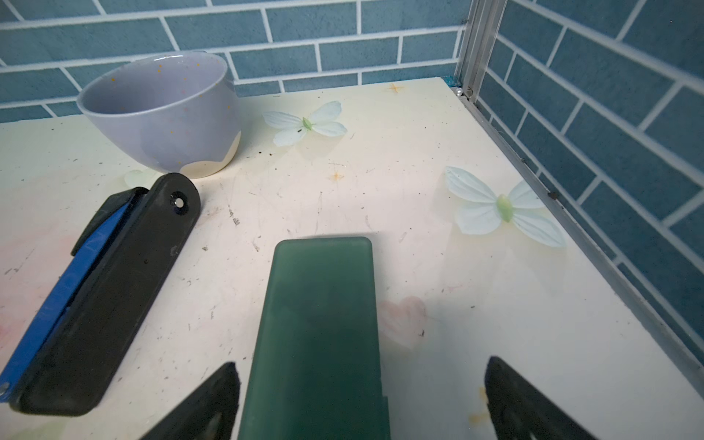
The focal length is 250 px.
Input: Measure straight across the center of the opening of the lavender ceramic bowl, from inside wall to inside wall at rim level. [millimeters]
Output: 110 mm
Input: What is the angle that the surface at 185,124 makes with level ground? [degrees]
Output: 84 degrees
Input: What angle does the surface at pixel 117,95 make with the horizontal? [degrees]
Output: 70 degrees
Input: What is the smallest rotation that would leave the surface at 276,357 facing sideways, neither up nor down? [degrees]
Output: 90 degrees
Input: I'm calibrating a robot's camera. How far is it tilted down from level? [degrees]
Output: 49 degrees
